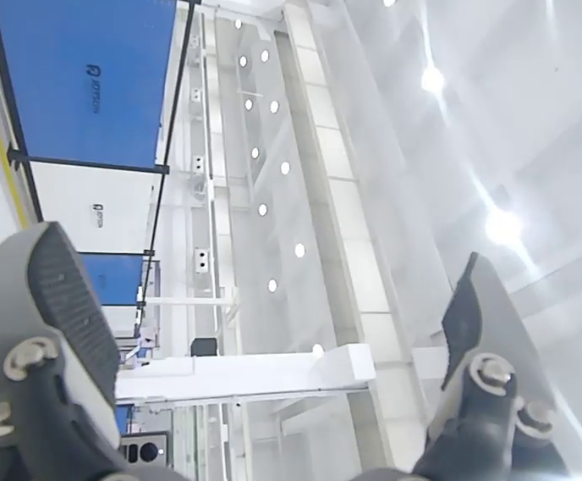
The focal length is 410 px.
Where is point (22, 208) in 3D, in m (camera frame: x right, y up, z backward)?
(-2.211, 0.263, -3.156)

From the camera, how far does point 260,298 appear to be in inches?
305.81

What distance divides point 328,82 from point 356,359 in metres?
4.567

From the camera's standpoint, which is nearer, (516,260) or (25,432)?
(25,432)

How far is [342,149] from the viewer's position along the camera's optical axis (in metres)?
6.702

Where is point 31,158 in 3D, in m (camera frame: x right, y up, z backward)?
(-1.952, 0.618, -2.886)

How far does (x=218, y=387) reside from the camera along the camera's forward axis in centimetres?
605.0

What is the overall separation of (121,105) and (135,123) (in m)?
0.167

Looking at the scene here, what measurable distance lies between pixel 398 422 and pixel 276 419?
2419 millimetres

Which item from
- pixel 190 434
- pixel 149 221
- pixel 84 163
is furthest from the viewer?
pixel 190 434

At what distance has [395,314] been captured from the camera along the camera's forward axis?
600.8 cm

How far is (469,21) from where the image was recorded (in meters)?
4.663

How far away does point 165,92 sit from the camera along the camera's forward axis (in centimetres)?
272.0

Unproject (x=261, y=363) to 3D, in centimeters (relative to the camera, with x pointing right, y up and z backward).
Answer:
(-43.8, -187.5, -616.3)

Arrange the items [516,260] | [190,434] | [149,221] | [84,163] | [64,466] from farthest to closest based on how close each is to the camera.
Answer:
1. [190,434]
2. [516,260]
3. [149,221]
4. [84,163]
5. [64,466]

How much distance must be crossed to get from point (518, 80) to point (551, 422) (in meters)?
5.118

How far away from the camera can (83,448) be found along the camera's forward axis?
0.062 meters

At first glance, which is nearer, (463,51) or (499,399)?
(499,399)

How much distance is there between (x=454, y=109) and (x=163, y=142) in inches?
146.98

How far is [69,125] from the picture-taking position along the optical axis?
2684 millimetres

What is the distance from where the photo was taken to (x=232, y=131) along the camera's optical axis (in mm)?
8359

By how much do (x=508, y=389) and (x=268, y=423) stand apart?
7.674 metres

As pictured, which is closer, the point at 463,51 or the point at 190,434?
the point at 463,51
